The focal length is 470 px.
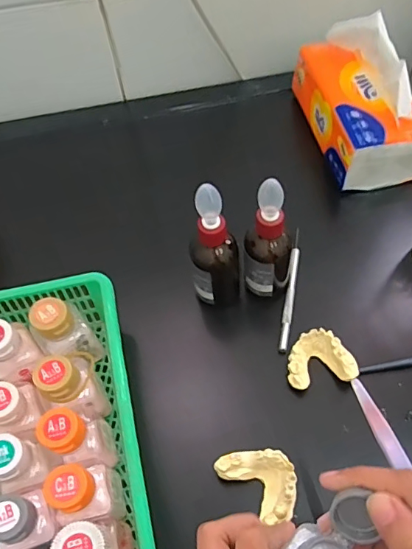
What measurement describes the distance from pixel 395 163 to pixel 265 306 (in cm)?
21.3

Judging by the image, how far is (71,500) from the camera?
0.298m

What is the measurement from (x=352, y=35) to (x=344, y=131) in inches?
4.25

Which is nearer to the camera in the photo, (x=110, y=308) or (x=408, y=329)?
(x=110, y=308)

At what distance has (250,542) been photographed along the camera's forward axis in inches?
8.46

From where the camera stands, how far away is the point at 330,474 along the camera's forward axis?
8.80 inches

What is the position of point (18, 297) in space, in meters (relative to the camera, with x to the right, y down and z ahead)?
(-0.158, 0.025, 0.429)

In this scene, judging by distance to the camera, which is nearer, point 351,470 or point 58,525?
point 351,470

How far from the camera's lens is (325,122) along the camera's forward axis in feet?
1.811

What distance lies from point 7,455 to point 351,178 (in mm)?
416

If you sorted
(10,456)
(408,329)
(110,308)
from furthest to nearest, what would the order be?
(408,329) > (110,308) > (10,456)

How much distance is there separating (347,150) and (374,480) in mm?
377

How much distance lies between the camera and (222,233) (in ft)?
1.321

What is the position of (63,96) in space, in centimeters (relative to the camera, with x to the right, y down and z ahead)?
(-23.5, -28.7, 91.9)

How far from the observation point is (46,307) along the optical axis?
0.383 m

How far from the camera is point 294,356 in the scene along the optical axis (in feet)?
1.350

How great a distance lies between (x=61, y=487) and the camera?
30.3 cm

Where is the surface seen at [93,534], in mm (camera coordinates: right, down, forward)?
(-72, 168, 287)

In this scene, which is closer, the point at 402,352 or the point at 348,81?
the point at 402,352

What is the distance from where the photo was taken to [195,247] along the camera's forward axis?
42.2 centimetres

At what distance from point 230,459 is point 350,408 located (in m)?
0.128

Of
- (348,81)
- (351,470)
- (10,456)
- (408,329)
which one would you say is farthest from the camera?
(348,81)

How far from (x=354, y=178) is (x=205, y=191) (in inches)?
8.80
